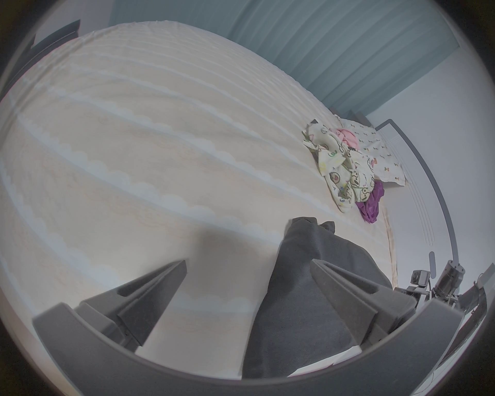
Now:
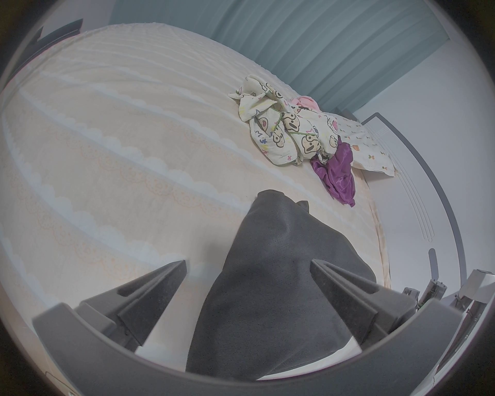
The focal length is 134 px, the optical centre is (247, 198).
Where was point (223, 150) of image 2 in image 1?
[325, 215]
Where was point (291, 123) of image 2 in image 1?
[355, 180]
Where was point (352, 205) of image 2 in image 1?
[374, 221]
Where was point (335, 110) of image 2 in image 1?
[349, 112]
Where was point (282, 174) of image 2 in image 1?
[346, 218]
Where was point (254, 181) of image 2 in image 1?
[339, 233]
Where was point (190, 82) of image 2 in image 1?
[277, 131]
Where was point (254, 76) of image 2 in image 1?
[332, 134]
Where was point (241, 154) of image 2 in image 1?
[331, 213]
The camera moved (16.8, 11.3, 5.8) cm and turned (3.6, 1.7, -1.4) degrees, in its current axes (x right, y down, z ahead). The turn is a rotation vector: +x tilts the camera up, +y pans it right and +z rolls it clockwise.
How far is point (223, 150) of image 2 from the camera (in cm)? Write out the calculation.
In image 1: (325, 215)
Lens distortion: too large to triangulate
Estimated depth ≈ 17.0 cm
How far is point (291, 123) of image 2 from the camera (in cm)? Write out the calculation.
In image 1: (355, 180)
Lens distortion: too large to triangulate
Estimated depth ≈ 21.0 cm
